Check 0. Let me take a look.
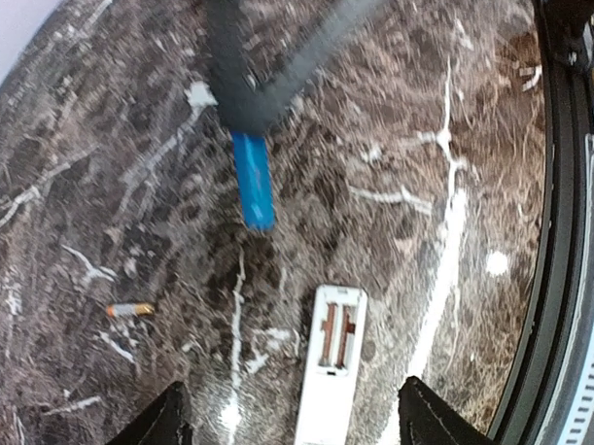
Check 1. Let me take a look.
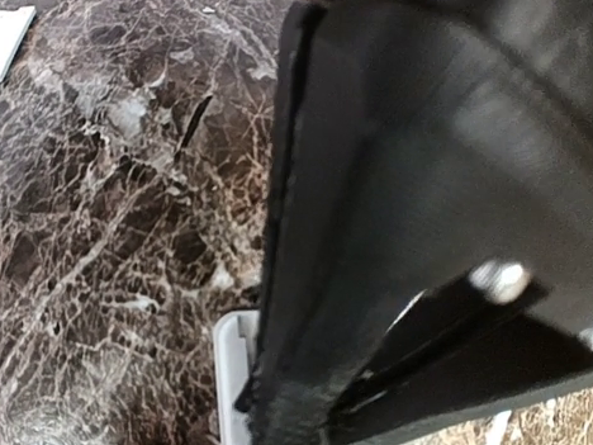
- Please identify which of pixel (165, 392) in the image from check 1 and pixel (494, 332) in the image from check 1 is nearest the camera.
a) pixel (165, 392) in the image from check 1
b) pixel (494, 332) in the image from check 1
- b
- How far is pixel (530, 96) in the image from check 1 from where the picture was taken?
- 0.8 inches
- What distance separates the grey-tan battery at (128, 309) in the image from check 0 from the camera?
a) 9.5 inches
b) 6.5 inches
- a
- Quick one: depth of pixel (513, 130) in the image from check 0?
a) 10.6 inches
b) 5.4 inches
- a
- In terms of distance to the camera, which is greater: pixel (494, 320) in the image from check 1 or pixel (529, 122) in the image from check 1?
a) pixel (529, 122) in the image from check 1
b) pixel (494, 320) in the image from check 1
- b
